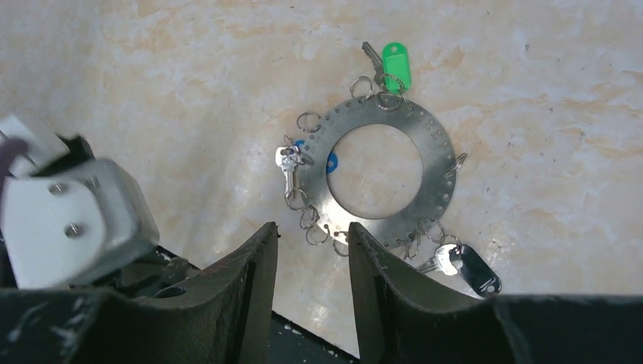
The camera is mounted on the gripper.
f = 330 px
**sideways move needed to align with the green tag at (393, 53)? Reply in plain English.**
Laterally, the green tag at (393, 53) lies away from the gripper tips by 7.0 cm right.

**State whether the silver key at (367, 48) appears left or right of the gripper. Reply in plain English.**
To center on the silver key at (367, 48), the arm must translate right.

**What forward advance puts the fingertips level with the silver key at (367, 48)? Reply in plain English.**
Counting only the direction the gripper points, the silver key at (367, 48) is ahead of the jaw tips by 21.3 cm.

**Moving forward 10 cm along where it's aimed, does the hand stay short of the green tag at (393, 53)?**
yep

